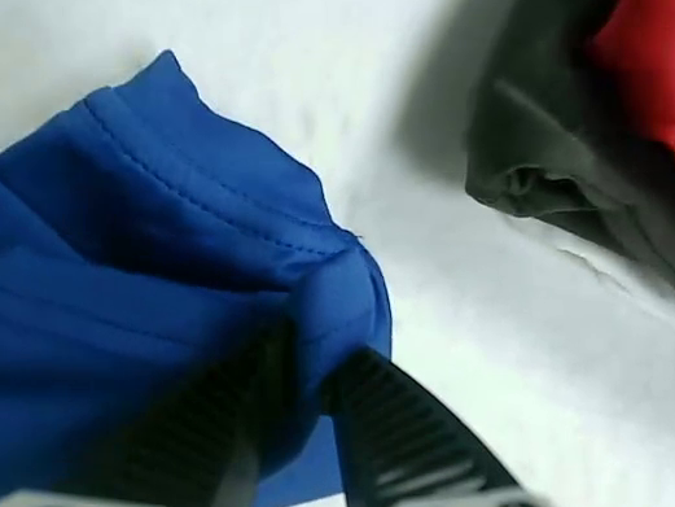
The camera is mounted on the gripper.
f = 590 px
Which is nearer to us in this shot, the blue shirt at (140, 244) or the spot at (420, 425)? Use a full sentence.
Depth-wise, of the blue shirt at (140, 244) and the spot at (420, 425), the nearer is the spot at (420, 425).
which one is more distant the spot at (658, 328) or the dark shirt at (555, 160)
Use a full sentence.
As for the spot at (658, 328) and the dark shirt at (555, 160), the farther away is the spot at (658, 328).
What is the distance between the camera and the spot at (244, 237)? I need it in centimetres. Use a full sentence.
The camera sees the spot at (244, 237) at a depth of 13.9 cm.
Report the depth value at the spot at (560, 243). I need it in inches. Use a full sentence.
The distance from the camera to the spot at (560, 243) is 7.3 in.
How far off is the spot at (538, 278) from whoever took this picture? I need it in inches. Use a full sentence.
The spot at (538, 278) appears at a camera distance of 7.5 in.
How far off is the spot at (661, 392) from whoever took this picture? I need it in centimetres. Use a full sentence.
From the viewpoint of this photo, the spot at (661, 392) is 19.0 cm away.
